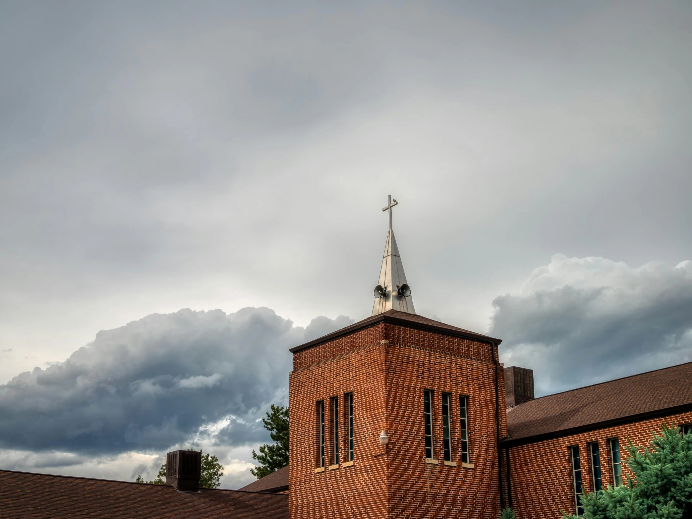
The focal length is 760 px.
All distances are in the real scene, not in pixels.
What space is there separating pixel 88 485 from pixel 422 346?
46.9ft

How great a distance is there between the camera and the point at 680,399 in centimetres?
2245

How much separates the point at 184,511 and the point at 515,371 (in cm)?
1610

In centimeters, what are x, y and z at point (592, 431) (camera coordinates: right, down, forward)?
(780, 546, 2424)

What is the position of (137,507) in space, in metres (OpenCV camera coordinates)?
(-7.78, 9.25, 28.26)

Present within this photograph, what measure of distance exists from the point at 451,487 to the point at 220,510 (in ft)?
34.0

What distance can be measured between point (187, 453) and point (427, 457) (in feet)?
40.5

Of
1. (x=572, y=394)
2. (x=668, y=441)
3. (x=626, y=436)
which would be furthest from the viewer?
(x=572, y=394)

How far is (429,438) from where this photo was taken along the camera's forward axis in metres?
25.2

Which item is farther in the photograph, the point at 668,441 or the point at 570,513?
the point at 570,513

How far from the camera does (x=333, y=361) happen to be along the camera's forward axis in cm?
2685

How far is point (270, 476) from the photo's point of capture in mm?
41075

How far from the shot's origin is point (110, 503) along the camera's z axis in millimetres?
28002

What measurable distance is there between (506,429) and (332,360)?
6691 millimetres

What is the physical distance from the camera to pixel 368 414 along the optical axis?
24682mm

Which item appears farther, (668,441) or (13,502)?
(13,502)

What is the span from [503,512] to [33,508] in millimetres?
15650

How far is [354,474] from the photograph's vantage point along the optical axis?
2468 centimetres

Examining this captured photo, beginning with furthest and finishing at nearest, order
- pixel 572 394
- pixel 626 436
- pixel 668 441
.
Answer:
1. pixel 572 394
2. pixel 626 436
3. pixel 668 441

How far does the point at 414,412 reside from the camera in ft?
81.4

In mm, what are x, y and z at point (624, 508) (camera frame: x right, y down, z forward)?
(6627, 5930, 18207)

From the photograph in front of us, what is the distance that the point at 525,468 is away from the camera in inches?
1018

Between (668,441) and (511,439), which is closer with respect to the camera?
(668,441)
